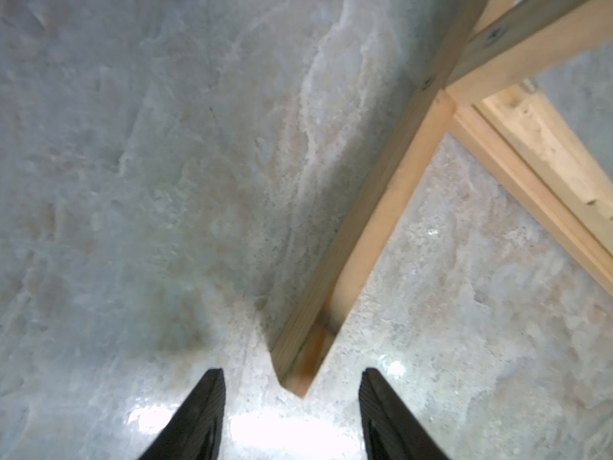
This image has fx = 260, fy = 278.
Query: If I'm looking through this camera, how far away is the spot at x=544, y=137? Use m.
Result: 0.116 metres.
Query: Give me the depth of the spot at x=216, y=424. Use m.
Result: It's roughly 0.082 metres from the lens.
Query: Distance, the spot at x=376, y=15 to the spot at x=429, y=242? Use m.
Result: Looks like 0.106 metres.
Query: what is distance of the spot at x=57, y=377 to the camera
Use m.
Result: 0.087 metres, roughly.
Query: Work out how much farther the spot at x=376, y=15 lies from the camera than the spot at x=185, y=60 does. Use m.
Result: by 0.025 metres
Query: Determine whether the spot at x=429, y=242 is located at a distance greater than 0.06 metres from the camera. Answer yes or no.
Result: yes
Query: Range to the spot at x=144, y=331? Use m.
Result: About 0.096 metres from the camera.
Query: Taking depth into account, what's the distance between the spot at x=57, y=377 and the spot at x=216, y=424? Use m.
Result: approx 0.062 metres
